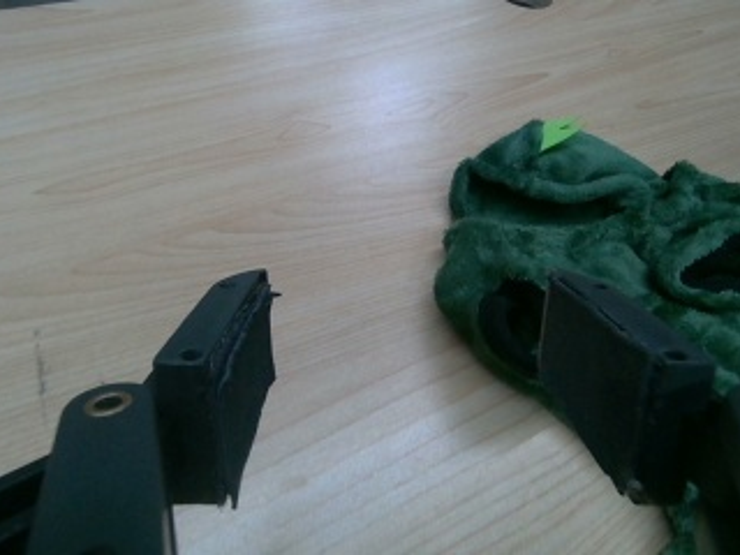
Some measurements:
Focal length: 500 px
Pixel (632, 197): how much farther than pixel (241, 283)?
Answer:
The depth of pixel (632, 197) exceeds that of pixel (241, 283) by 6.6 inches.
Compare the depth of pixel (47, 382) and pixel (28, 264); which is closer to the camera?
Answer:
Comparing pixel (47, 382) with pixel (28, 264), the nearer to the camera is pixel (47, 382).
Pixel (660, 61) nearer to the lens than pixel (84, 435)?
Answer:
no
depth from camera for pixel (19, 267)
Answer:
Measured from the camera, pixel (19, 267) is 8.4 inches away.
